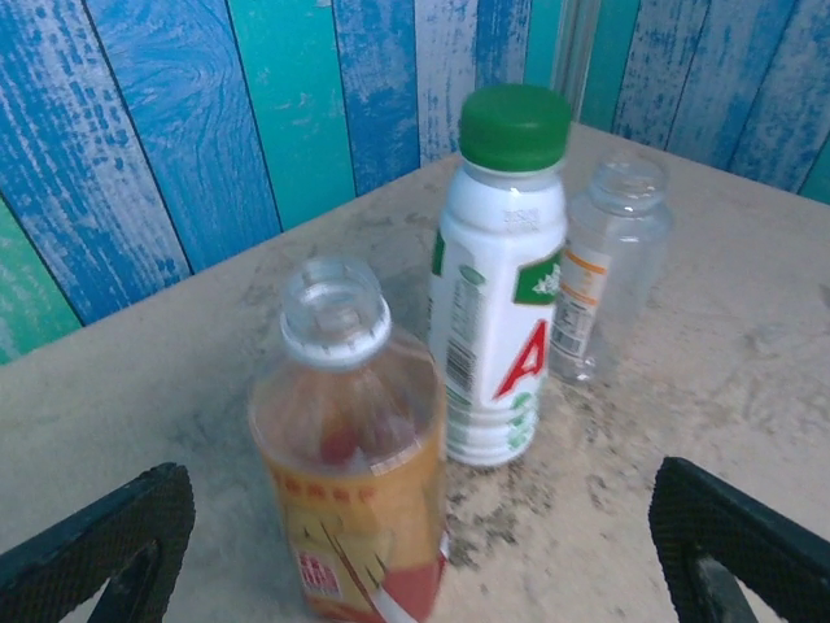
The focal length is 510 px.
Prompt: Does the width of the white bottle at (499,325) exceed 0.029 m?
Response: yes

Prompt: Please give distance of the amber bottle at (350,441) from the white bottle at (499,325). (in meters)
Response: 0.095 m

Prompt: Estimate the distance from the camera to the amber bottle at (350,441). (in meters)
Response: 0.145 m

